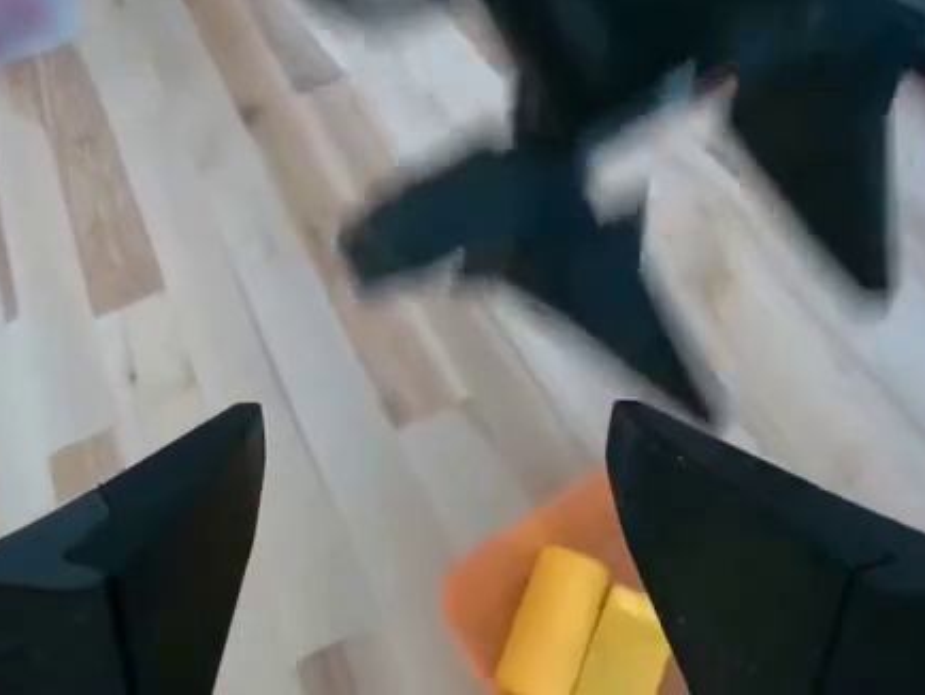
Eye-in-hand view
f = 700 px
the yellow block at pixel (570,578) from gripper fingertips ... 0.206 m
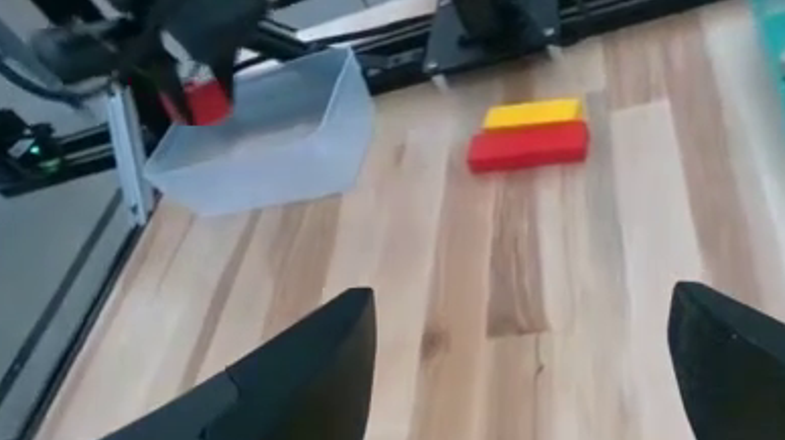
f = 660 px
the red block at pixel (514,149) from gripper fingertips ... 0.389 m
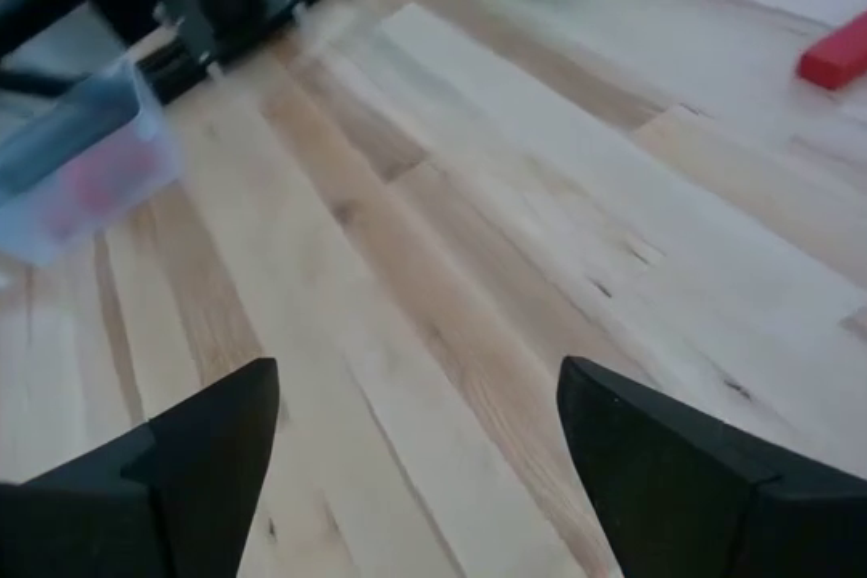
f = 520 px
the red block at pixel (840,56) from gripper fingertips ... 0.330 m
